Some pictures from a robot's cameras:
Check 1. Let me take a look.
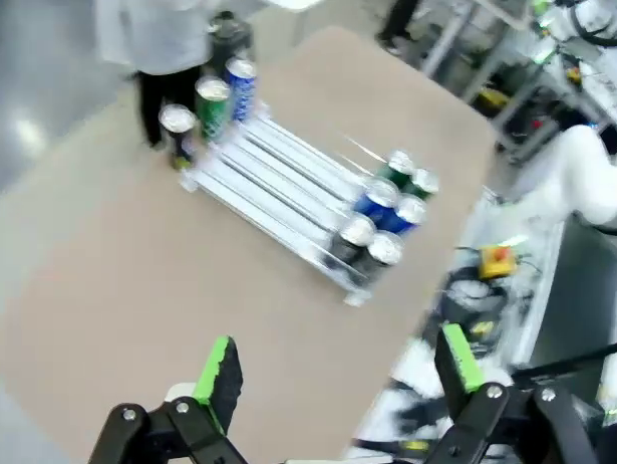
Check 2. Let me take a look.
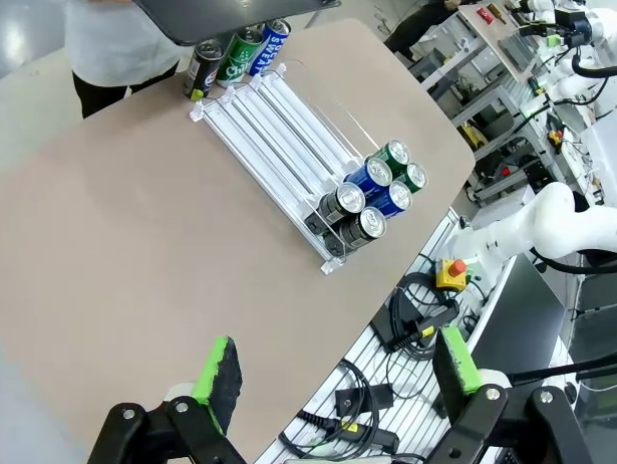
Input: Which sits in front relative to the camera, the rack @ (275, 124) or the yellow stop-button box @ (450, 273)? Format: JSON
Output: {"estimate": "rack"}
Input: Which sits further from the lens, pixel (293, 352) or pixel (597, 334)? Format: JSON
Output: {"estimate": "pixel (597, 334)"}
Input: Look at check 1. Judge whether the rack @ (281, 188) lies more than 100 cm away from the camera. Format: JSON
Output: {"estimate": false}
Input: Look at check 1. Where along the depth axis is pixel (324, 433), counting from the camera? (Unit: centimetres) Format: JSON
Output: {"estimate_cm": 50.5}
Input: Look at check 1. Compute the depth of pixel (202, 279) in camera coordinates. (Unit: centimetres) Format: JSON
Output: {"estimate_cm": 56.1}
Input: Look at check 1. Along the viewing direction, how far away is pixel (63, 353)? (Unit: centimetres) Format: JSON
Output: {"estimate_cm": 45.0}
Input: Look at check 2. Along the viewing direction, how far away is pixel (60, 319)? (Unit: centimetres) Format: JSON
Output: {"estimate_cm": 41.1}
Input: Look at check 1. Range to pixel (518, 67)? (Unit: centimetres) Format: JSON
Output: {"estimate_cm": 230.5}
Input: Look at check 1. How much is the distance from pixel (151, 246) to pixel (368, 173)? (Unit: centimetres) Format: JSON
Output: {"estimate_cm": 44.4}
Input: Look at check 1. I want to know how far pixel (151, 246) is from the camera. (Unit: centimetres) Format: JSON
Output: {"estimate_cm": 56.2}
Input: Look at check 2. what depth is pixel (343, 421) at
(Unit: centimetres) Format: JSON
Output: {"estimate_cm": 69.2}
